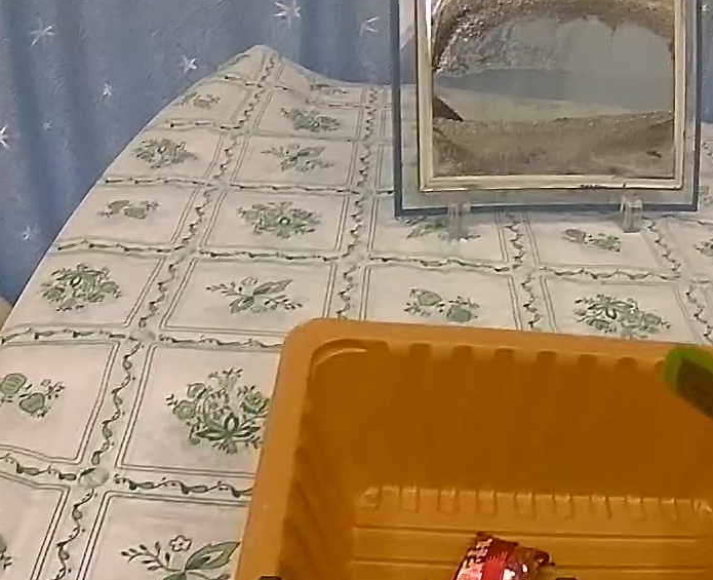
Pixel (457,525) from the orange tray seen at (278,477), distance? Close to 9.5 centimetres.
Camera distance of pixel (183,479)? Looks like 31.1 centimetres.
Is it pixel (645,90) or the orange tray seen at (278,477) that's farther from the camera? Pixel (645,90) sits farther back.
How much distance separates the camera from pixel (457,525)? 29.2 centimetres.
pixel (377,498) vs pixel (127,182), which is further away Pixel (127,182) is further.
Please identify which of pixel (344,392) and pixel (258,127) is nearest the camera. Pixel (344,392) is in front.
